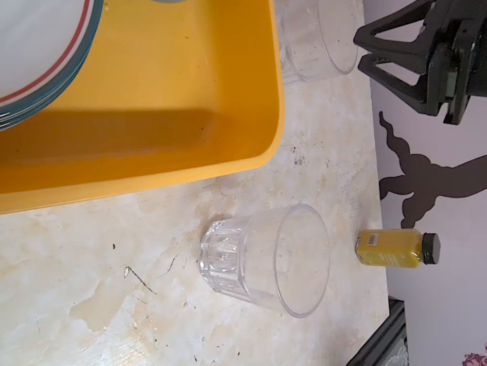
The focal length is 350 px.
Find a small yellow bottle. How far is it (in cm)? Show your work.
Location: (397, 249)
Edge pixels: (397, 229), (397, 267)
Apparent span = 267 - 229 = 38 px
Real span: about 5.4 cm
Distance from the camera = focal length * real span / apparent span = 350 * 5.4 / 38 = 49.7 cm
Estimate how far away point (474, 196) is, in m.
0.589
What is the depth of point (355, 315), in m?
0.550
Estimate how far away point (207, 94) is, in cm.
31.7
